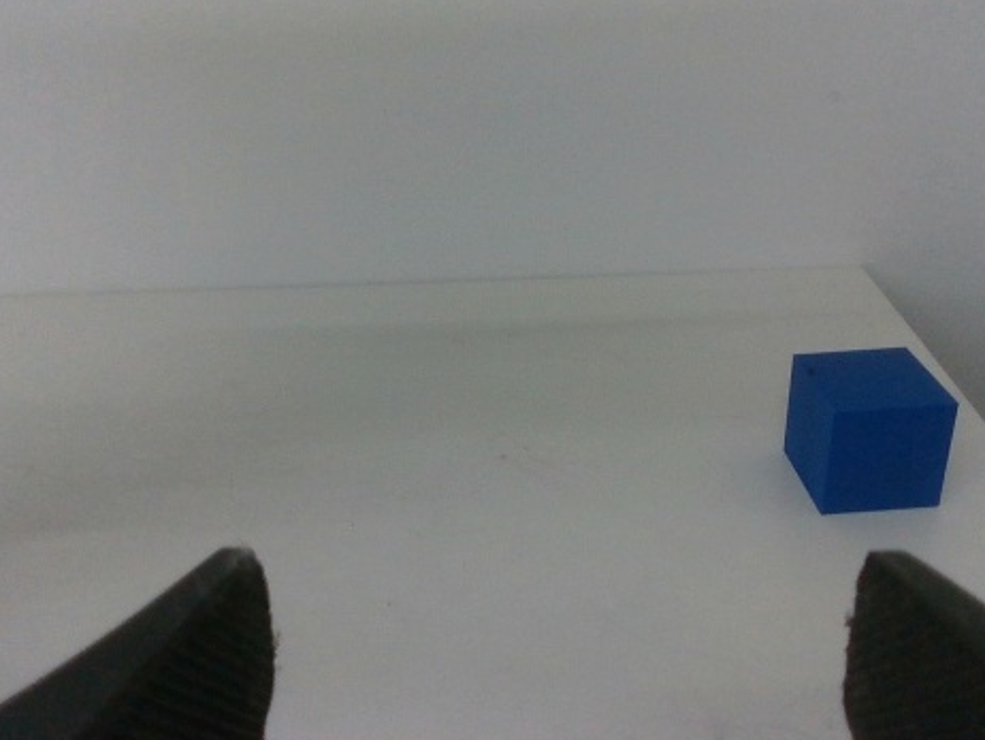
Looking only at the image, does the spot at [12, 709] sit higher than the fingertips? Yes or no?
No.
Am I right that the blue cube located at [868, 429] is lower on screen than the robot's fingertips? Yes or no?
No.
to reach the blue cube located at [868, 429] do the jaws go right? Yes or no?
Yes.
